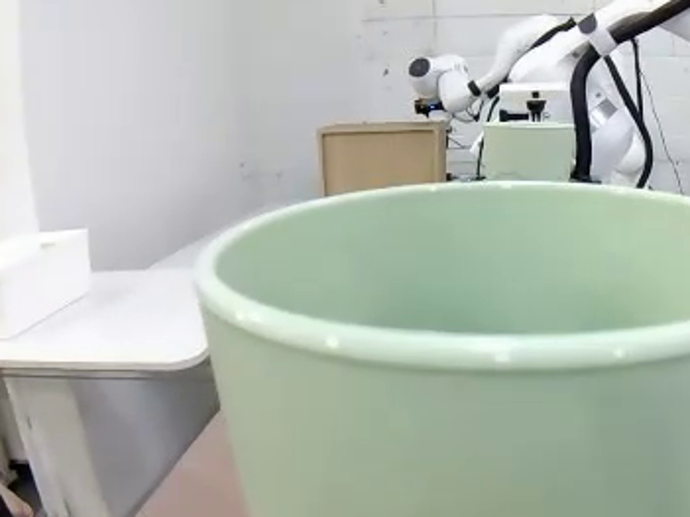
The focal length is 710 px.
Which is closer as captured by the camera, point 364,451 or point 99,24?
point 364,451

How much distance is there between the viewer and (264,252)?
0.10m

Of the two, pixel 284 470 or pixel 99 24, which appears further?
pixel 99 24

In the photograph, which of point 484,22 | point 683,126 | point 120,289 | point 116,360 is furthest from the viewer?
point 484,22

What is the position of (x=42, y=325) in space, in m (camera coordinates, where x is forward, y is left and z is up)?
(1.435, 0.652, -0.128)

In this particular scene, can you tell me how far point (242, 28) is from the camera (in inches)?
143.61

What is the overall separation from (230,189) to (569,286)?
342.3cm

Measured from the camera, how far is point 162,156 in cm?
270.0

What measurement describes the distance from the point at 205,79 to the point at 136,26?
0.66m

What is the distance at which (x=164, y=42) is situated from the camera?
268.6 cm

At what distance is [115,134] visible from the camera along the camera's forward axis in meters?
2.32

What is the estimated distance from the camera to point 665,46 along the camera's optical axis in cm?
306.1

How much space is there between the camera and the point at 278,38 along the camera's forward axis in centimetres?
363.8

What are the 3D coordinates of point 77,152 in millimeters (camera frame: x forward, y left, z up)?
(2087, 827, 334)

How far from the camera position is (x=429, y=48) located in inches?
140.45

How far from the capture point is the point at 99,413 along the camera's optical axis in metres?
2.17

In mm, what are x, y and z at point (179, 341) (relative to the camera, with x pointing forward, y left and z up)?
(1256, 299, -143)

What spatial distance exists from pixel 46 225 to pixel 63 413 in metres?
0.57

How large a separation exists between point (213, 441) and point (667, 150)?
2940mm

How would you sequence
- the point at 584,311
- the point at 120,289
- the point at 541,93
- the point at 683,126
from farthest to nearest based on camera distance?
1. the point at 683,126
2. the point at 120,289
3. the point at 541,93
4. the point at 584,311

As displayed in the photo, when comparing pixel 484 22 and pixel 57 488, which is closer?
pixel 57 488

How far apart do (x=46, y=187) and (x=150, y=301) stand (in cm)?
66.5

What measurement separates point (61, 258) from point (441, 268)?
1.58 metres
